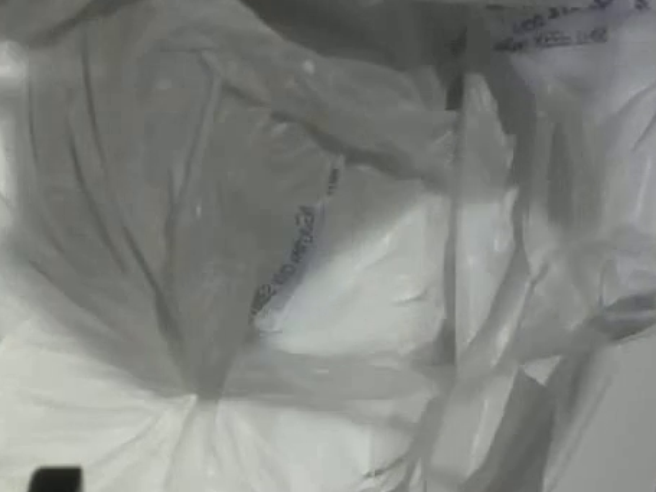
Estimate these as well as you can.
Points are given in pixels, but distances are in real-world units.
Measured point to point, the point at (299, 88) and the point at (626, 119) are 10 cm apart.
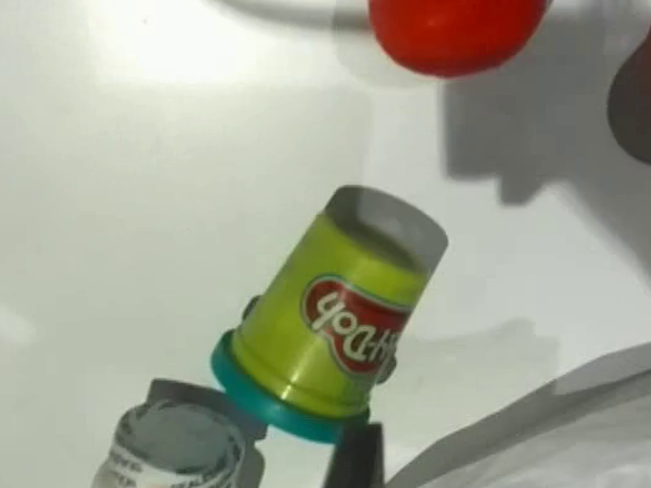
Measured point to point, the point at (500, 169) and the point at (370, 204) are 4 cm apart.
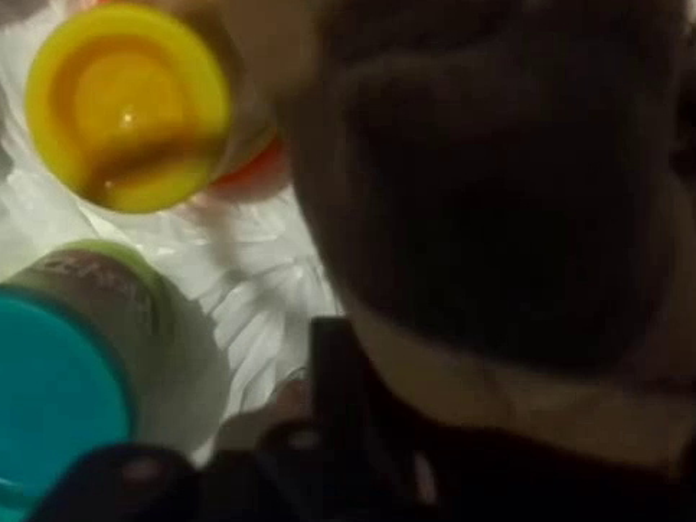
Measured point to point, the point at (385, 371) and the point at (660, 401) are 4 cm apart.
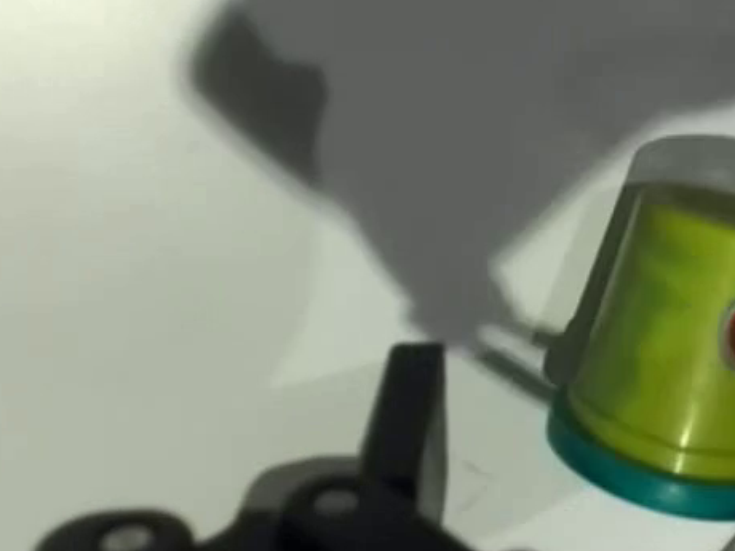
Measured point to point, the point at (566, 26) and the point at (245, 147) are 7 cm apart.
